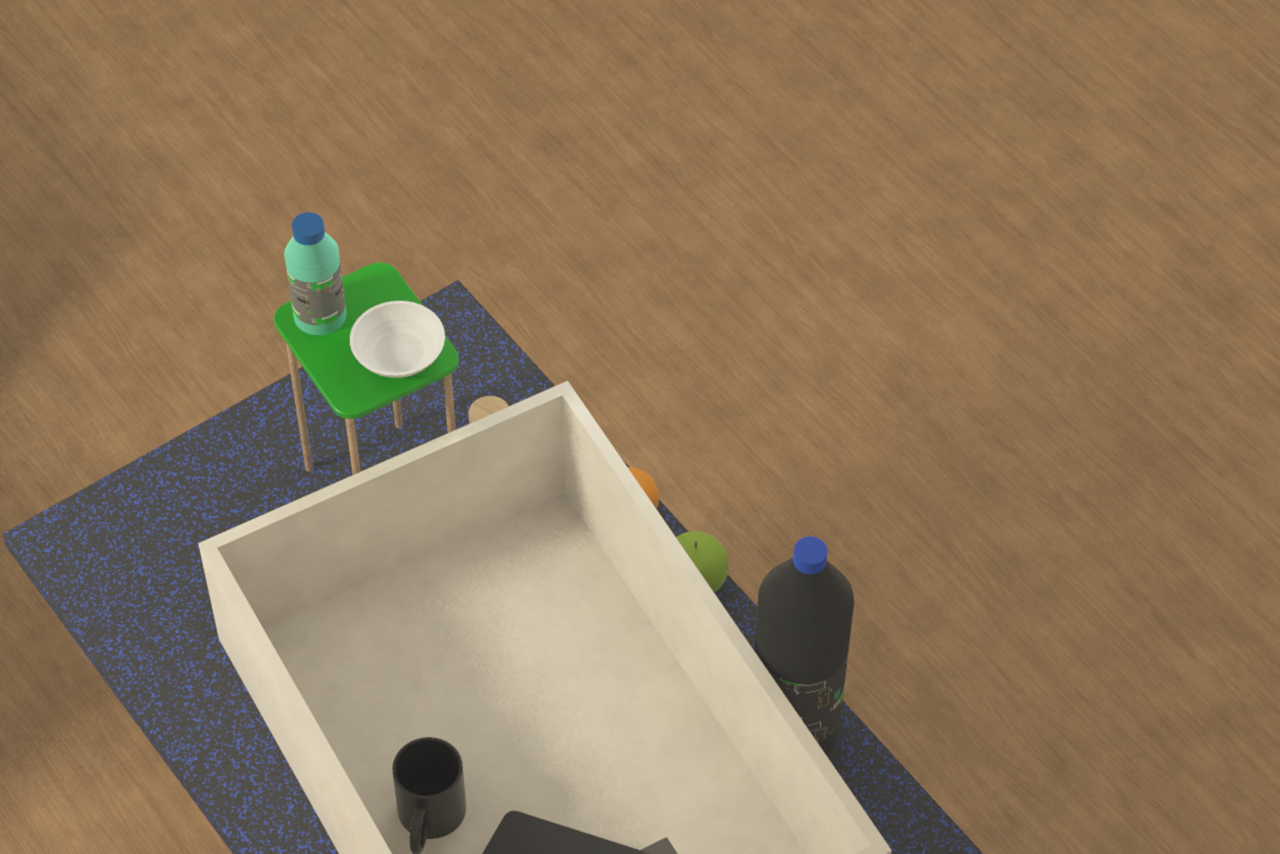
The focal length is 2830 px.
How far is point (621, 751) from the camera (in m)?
2.753
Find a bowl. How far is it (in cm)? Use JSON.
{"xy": [397, 338], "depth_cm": 273.3}
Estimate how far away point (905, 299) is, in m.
3.968
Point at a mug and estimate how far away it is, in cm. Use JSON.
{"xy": [429, 789], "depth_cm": 272.2}
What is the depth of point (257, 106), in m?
4.182
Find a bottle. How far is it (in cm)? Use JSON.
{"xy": [807, 636], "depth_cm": 255.9}
